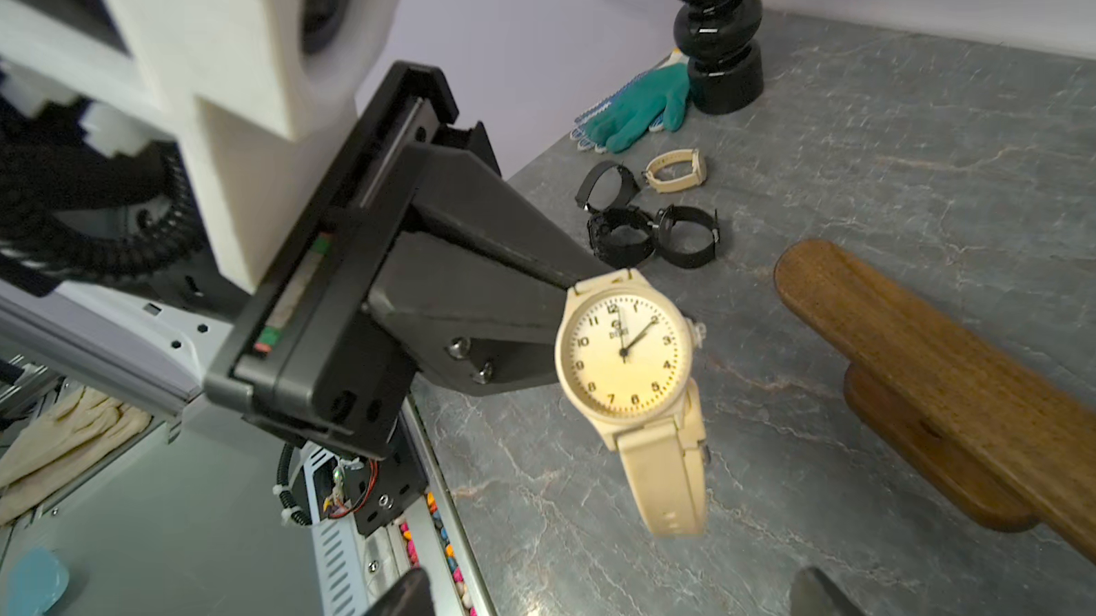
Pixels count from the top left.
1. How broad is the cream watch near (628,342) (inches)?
About 1 inch.
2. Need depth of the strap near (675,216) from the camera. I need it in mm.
Its depth is about 485 millimeters.
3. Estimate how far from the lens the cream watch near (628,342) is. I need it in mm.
Approximately 102 millimeters.
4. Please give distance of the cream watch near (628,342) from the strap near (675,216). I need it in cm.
roughly 41 centimeters
